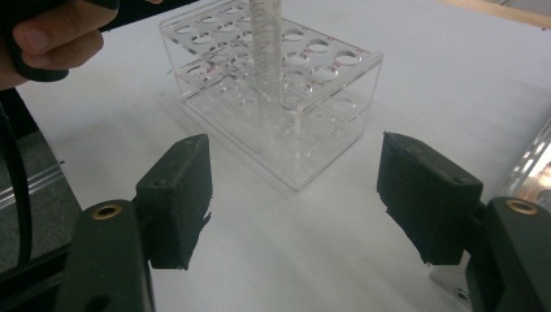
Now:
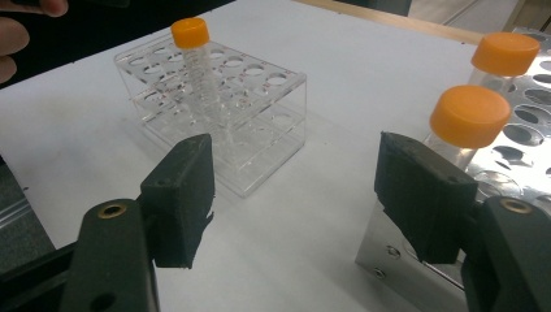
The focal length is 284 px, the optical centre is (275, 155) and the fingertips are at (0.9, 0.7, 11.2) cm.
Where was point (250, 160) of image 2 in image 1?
[305, 150]
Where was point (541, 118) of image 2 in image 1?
out of view
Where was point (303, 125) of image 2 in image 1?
[366, 113]
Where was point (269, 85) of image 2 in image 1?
[339, 64]
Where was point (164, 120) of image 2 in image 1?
[209, 97]
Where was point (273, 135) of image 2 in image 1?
[334, 123]
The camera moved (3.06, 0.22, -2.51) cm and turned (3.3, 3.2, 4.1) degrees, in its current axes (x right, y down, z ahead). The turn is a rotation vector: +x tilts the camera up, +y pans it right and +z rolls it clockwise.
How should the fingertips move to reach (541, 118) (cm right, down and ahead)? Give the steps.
In image 1: out of view, so can't triangulate
Depth by eye ≈ 16.3 cm
Right of the camera = (x − centre x) × depth ÷ focal length = (541 − 275) × 16.3 ÷ 284 = 15.3 cm
Down from the camera = (y − centre y) × depth ÷ focal length = (118 − 155) × 16.3 ÷ 284 = -2.1 cm
Offset = (right, down, depth) − fingertips = (15.3, -2.1, 16.3) − (0.9, 0.7, 11.2) = (14.4, -2.8, 5.1) cm
If I closed now, would that point be between the fingertips? no
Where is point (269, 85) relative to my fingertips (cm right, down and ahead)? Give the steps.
In image 1: (339, 64)
Lens distortion: small
With the camera's turn undone = (339, 64) rotated by (-3.3, -3.2, -4.1) degrees = (316, 79)
Shift in x = 316 − 269 = 47 px
Pixels from centre = 316 − 275 = 41 px
Depth = (focal length × move right − pixels from centre × move ahead) ÷ shift = (284 × 3.06 − 41 × (-2.51)) ÷ 47 = (869.04 − (-102.91)) ÷ 47 = 971.95 ÷ 47 = 20.7 cm
Right of the camera = (x − centre x) × depth ÷ focal length = (269 − 275) × 20.7 ÷ 284 = -0.4 cm
Down from the camera = (y − centre y) × depth ÷ focal length = (85 − 155) × 20.7 ÷ 284 = -5.1 cm
Offset = (right, down, depth) − fingertips = (-0.4, -5.1, 20.7) − (0.9, 0.7, 11.2) = (-1.3, -5.8, 9.5) cm
If I closed now, would that point be between the fingertips? no
